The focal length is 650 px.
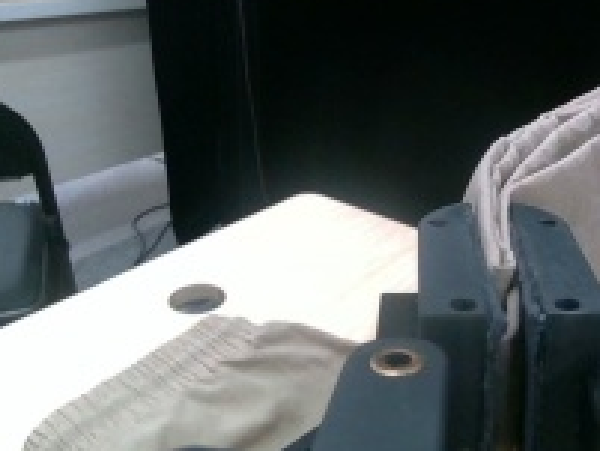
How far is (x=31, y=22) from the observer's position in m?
1.649

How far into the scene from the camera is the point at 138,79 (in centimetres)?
192.9

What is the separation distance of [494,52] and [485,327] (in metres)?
1.395

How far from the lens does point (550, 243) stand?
3.64 inches

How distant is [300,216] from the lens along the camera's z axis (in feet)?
2.518

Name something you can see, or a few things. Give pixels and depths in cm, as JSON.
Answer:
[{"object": "elastic waistband", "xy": [150, 383], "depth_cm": 48.5}]

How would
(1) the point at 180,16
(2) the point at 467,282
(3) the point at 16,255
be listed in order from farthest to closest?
(1) the point at 180,16
(3) the point at 16,255
(2) the point at 467,282

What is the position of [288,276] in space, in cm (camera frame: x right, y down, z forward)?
(-0.9, 5.0, 65.2)

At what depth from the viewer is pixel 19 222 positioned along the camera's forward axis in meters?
1.252

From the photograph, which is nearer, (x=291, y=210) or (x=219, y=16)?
(x=291, y=210)

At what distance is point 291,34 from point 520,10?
0.651 m

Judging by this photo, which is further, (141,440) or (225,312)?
(225,312)

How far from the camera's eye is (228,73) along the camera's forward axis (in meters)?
1.699

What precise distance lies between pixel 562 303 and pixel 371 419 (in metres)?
0.030

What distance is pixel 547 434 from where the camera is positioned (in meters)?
0.078

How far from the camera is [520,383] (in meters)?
0.082

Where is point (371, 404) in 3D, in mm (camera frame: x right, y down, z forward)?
(7, 18, 65)

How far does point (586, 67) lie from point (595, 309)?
130.6cm
